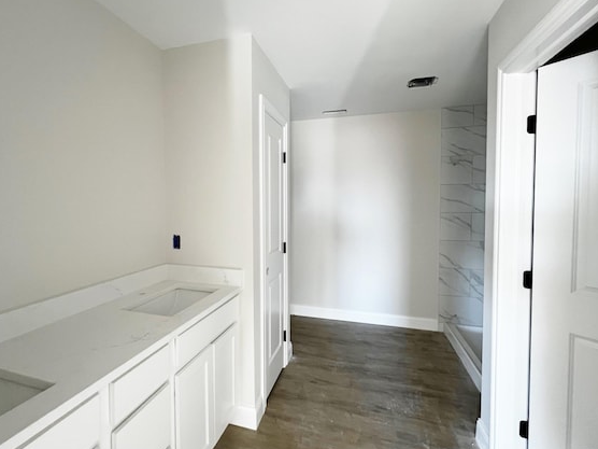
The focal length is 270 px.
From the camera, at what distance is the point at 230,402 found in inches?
69.5

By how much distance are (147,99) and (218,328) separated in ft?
5.11

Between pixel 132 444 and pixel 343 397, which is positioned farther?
pixel 343 397

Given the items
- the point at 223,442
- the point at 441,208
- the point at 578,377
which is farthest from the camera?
the point at 441,208

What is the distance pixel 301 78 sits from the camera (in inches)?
87.1

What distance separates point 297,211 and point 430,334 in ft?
6.86

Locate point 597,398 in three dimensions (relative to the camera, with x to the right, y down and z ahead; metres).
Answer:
(1.27, 0.74, 1.25)

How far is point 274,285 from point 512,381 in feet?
5.06

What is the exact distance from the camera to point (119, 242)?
5.14 feet

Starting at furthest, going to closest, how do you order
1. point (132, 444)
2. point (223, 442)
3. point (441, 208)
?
1. point (441, 208)
2. point (223, 442)
3. point (132, 444)

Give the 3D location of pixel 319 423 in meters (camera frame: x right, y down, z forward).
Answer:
(0.13, 1.32, 1.87)

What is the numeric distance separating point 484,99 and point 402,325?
2648 millimetres

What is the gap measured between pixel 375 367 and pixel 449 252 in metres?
1.54

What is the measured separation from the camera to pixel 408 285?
328 cm

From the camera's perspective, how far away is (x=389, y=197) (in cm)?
323

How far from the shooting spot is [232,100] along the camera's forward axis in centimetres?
168

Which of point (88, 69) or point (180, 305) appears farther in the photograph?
point (180, 305)

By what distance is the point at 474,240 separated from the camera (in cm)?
307

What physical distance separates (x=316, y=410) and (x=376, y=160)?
8.41ft

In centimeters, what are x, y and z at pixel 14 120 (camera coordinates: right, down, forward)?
(-121, -44, 105)

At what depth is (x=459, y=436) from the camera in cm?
181

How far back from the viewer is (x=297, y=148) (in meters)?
3.44

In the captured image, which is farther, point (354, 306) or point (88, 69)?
point (354, 306)
